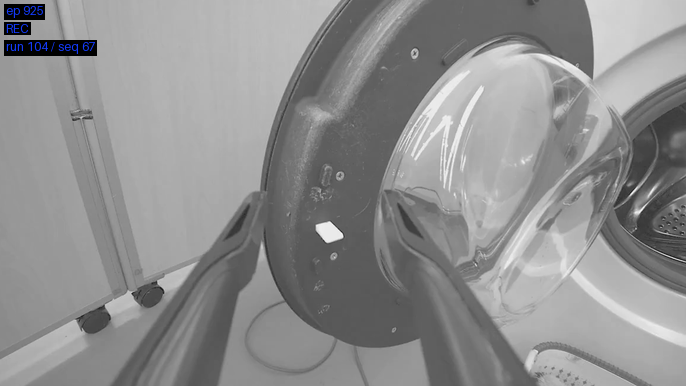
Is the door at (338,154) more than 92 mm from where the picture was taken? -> yes
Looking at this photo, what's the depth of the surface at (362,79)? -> 197 mm
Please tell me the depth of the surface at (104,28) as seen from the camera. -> 456 mm
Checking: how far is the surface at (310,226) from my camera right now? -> 218 mm
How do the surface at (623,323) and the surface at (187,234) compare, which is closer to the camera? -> the surface at (623,323)
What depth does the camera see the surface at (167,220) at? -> 669 mm
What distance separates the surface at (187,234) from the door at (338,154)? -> 660 mm
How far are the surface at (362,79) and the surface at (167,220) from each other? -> 656 mm
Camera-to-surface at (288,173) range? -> 203 mm
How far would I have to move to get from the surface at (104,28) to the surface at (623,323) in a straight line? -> 1019 mm
